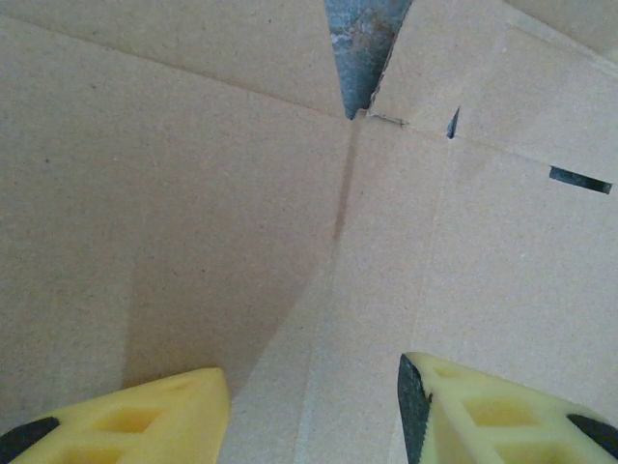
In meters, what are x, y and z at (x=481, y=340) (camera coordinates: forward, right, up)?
(0.142, 0.067, -0.041)

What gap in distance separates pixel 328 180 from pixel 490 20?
0.08m

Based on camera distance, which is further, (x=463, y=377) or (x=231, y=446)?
(x=231, y=446)

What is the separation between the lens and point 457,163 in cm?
12.3

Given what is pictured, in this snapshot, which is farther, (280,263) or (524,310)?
(524,310)

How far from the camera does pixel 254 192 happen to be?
3.61 inches

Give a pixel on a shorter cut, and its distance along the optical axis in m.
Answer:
[453, 123], 0.120 m

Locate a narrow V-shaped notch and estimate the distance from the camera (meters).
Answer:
[362,48], 0.100 meters

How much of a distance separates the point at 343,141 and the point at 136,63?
0.05 m

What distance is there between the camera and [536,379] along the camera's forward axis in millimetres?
165

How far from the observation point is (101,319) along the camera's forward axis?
8.0cm

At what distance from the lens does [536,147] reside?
143 millimetres

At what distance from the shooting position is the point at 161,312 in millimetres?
85

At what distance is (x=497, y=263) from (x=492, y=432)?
9.5 cm

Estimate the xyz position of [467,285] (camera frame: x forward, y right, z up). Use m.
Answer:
(0.134, 0.058, -0.019)

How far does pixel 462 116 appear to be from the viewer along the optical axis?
0.12 m

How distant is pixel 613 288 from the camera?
0.19m

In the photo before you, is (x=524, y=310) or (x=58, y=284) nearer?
(x=58, y=284)
